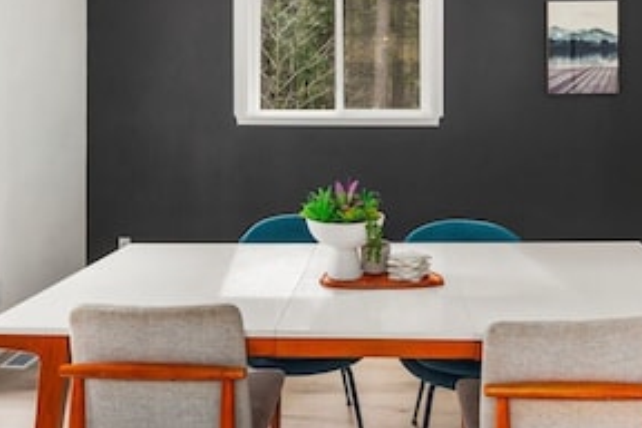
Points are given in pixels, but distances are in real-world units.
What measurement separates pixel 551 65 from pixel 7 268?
3276mm

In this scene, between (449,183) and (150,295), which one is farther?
(449,183)

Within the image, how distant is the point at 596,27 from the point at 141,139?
2917 mm

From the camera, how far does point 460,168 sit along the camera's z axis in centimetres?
491

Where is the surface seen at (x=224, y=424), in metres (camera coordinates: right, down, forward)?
(-0.23, 0.50, 1.99)

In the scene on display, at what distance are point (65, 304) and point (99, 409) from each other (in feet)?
1.38

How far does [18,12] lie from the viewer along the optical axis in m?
4.17

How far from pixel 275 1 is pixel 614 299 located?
3.34m

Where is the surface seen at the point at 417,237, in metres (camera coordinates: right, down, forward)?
(0.41, 0.09, 3.36)

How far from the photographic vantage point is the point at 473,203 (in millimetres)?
4936

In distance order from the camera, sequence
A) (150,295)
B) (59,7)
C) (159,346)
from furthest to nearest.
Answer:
(59,7)
(150,295)
(159,346)

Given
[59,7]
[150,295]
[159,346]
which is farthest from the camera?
[59,7]

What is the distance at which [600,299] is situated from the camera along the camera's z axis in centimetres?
230

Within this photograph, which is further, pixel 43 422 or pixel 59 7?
pixel 59 7

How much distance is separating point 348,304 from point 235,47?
2.97 metres

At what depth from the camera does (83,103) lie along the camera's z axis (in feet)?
16.4

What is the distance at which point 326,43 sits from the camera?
16.3 ft

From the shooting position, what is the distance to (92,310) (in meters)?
1.97

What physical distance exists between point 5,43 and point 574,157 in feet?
10.8

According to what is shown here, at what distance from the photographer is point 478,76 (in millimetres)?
4803

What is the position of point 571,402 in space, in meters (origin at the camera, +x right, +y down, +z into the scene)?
(0.59, 0.44, 1.85)

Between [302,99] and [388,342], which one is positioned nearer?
[388,342]

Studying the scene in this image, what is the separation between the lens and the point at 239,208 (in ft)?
16.6
